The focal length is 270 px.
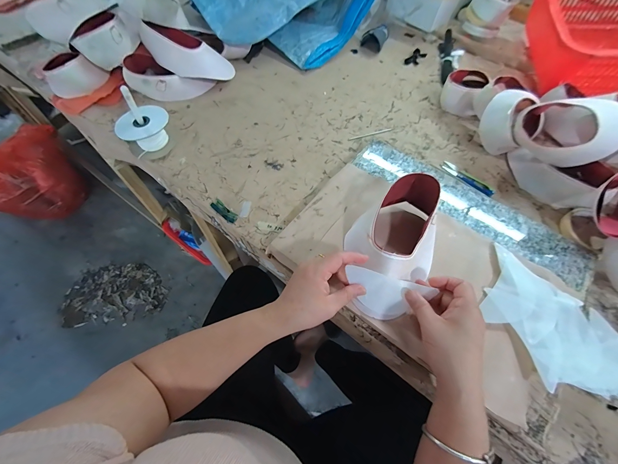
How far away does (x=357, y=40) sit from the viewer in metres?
0.702

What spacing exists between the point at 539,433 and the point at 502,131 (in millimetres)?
421

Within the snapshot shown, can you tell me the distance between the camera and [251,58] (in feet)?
2.178

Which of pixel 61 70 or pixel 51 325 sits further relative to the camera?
pixel 51 325

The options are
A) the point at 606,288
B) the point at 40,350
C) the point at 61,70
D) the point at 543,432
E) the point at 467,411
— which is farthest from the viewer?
the point at 40,350

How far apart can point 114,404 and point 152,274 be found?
1008mm

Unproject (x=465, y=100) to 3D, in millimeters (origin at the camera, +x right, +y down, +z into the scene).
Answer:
(318, -267, 550)

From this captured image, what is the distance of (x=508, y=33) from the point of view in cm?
69.9

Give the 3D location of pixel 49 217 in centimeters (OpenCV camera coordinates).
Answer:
(-115.0, -6.6, 119.9)

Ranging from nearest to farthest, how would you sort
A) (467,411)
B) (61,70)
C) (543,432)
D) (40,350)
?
1. (467,411)
2. (543,432)
3. (61,70)
4. (40,350)

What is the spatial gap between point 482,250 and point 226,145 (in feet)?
1.587

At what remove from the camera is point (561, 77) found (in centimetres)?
56.1

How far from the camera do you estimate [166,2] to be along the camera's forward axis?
53.3 centimetres

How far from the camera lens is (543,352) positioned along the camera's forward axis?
32.4 centimetres

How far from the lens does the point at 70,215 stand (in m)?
1.230

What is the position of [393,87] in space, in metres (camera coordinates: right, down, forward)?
(0.194, -0.334, 0.623)

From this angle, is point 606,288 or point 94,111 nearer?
point 606,288

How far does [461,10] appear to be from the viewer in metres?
0.697

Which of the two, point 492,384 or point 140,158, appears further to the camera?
point 140,158

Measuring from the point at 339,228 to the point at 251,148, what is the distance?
0.817 ft

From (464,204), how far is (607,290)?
0.233m

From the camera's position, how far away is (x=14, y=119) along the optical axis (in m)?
1.384

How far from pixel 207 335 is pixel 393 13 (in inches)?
33.66
